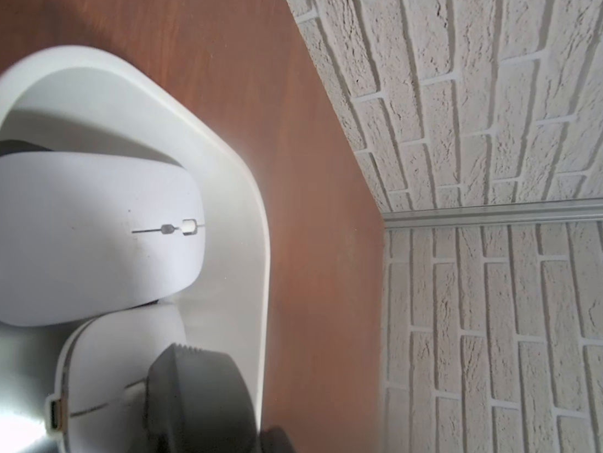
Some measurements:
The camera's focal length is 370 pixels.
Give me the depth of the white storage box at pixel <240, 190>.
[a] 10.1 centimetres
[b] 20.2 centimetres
b
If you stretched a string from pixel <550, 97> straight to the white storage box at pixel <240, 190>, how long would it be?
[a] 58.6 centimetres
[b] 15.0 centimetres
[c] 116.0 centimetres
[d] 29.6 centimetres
a
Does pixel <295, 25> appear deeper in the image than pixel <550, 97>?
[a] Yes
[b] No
b
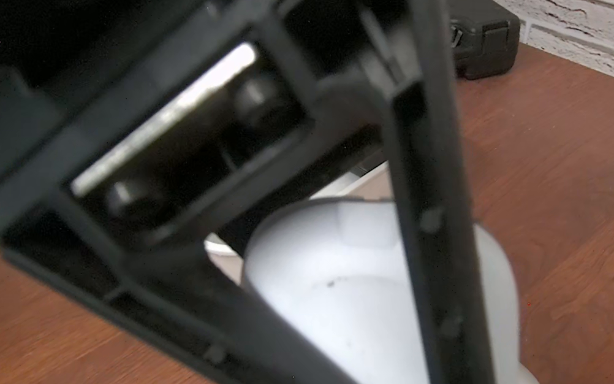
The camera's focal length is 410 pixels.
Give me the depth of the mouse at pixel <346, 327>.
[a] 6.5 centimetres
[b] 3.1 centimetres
a
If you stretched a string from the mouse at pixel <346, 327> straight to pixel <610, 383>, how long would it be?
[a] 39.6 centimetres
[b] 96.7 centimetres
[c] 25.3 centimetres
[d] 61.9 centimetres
c
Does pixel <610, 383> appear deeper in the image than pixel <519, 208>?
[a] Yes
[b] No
b
